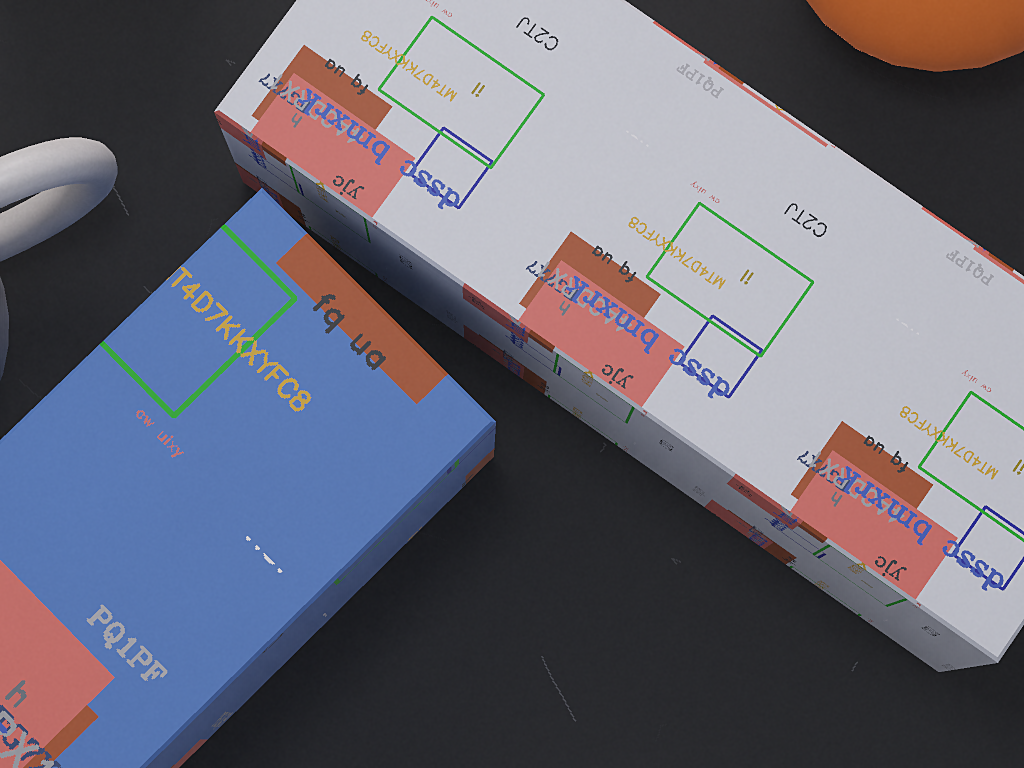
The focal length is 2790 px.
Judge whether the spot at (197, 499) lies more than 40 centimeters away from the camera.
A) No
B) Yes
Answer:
B)
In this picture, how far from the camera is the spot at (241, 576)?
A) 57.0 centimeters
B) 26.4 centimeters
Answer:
A)
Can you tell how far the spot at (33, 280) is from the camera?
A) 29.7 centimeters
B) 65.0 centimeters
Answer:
B)
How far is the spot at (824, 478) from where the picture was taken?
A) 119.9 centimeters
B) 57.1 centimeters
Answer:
B)
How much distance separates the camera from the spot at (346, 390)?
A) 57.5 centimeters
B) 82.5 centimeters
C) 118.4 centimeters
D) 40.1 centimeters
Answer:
A)
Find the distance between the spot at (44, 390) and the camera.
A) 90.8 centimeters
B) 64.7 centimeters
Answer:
B)
